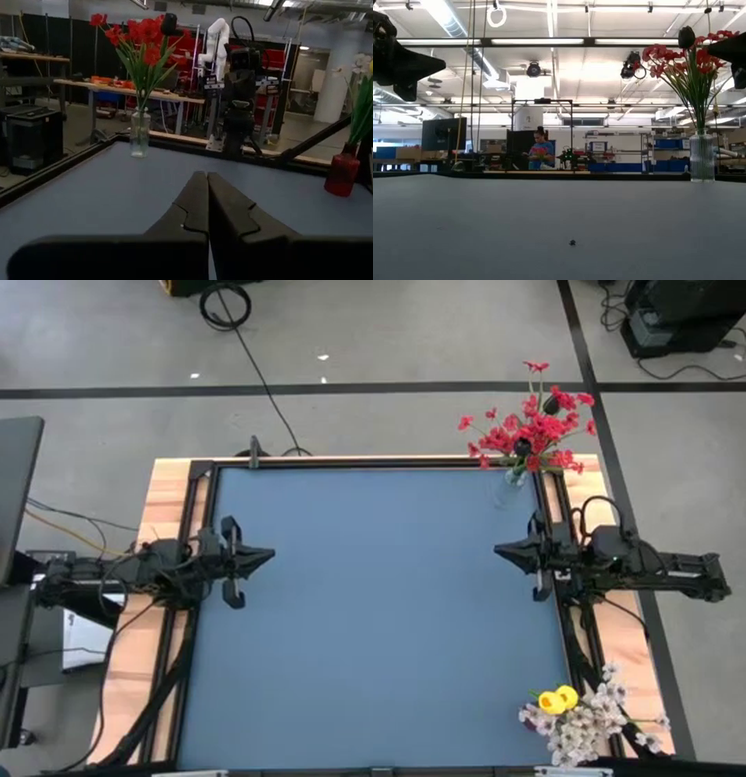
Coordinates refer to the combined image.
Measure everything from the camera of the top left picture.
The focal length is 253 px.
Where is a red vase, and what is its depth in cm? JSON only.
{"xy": [341, 175], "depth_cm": 59.4}
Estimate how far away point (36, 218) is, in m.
0.38
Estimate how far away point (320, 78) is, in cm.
470.3
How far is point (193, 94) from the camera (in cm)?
293.7
